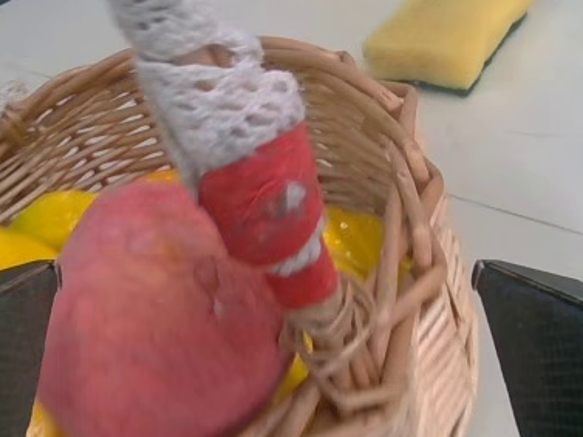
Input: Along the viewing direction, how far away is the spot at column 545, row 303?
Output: 8.5 cm
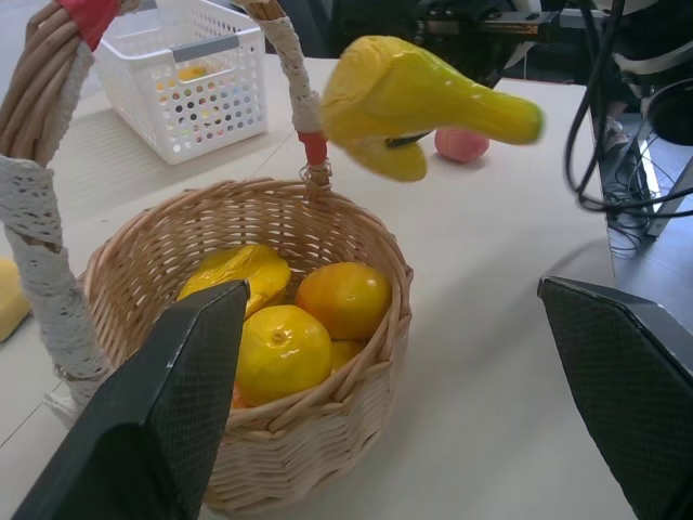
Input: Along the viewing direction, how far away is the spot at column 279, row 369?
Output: 20.9 cm
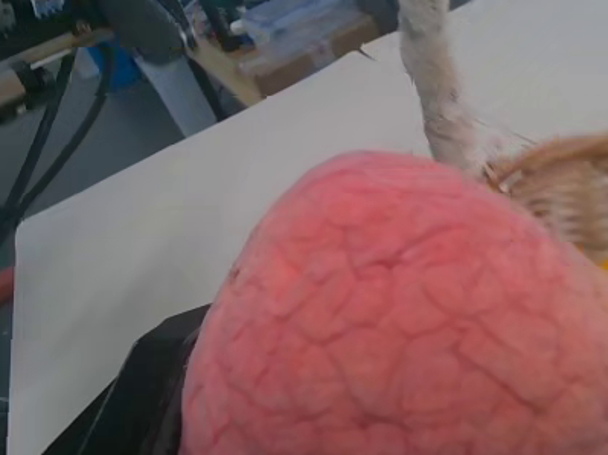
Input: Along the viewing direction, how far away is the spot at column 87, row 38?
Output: 19.1 cm
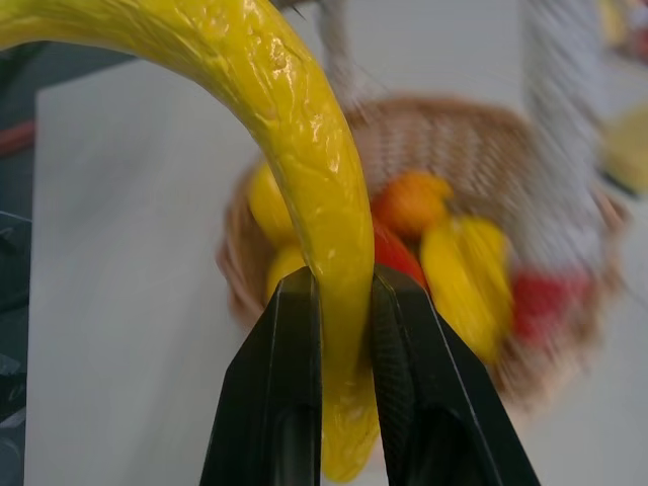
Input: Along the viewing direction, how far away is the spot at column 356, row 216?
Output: 8.1 cm
